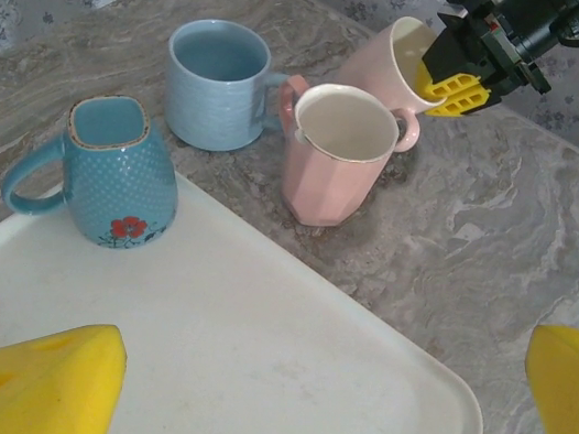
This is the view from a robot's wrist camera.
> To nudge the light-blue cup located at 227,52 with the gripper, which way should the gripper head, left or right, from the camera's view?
left
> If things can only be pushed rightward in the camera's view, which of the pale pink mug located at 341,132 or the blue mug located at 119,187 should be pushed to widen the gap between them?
the pale pink mug
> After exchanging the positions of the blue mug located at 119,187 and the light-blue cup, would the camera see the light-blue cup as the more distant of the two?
no
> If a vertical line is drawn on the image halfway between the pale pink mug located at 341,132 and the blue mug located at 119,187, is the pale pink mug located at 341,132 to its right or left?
right
